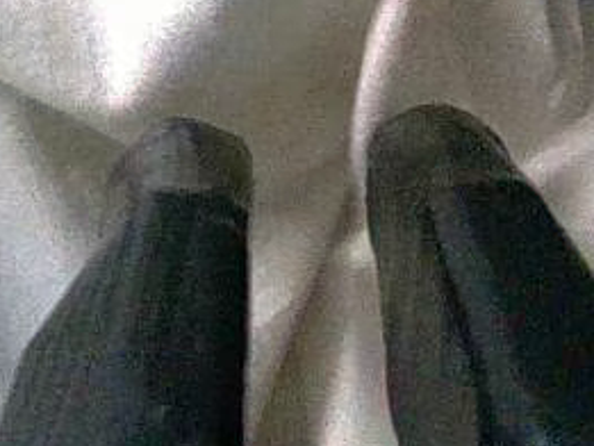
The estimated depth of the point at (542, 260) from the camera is 7.1 cm.
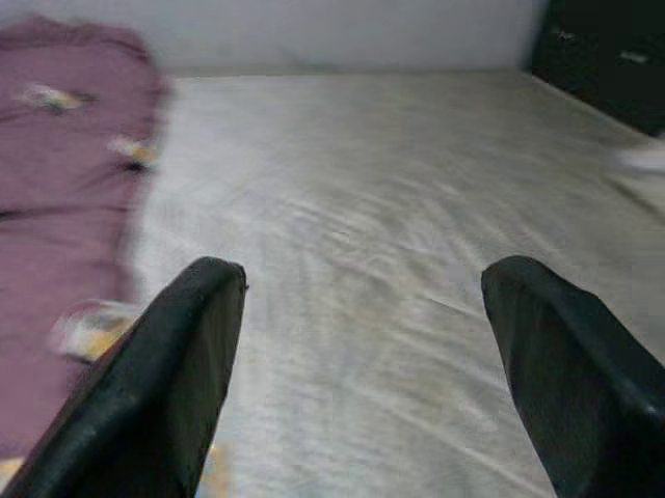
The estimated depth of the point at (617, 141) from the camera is 104.3 cm.
